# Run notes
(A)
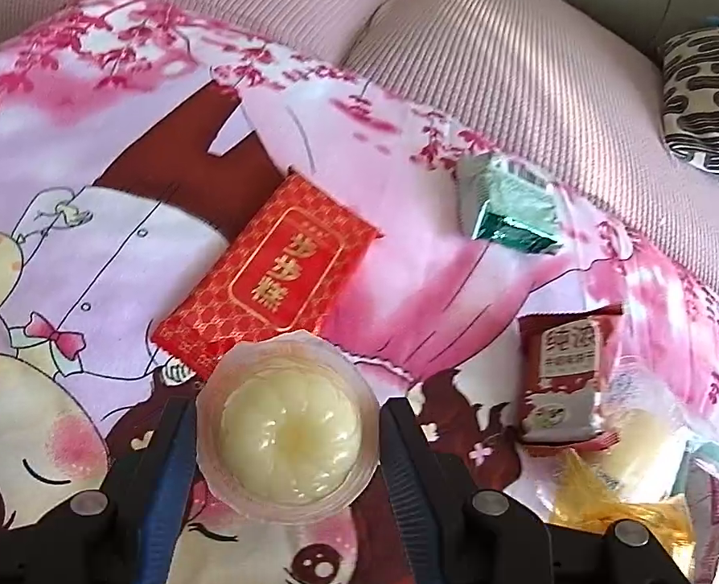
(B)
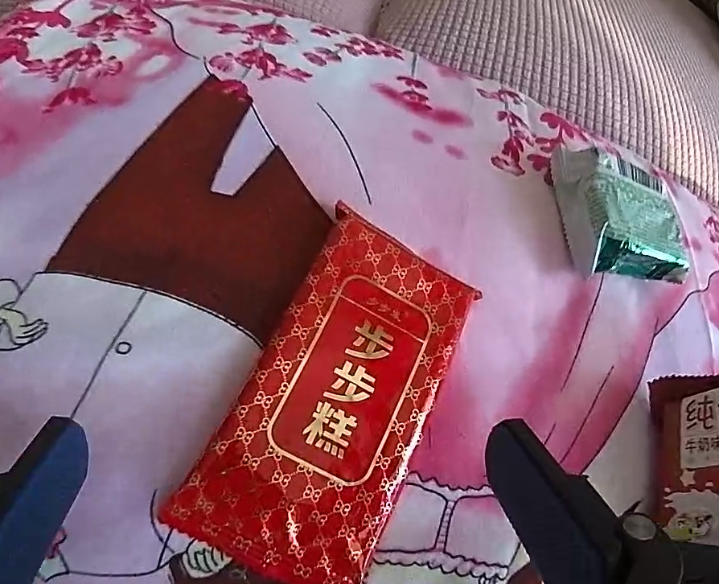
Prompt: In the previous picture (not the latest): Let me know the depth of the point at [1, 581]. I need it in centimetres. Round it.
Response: approx. 5 centimetres

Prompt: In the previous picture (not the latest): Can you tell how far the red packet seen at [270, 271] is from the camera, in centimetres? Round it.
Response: approx. 22 centimetres

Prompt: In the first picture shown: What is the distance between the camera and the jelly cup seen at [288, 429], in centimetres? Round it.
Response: approx. 10 centimetres

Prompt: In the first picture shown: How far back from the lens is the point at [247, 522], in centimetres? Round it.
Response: approx. 18 centimetres

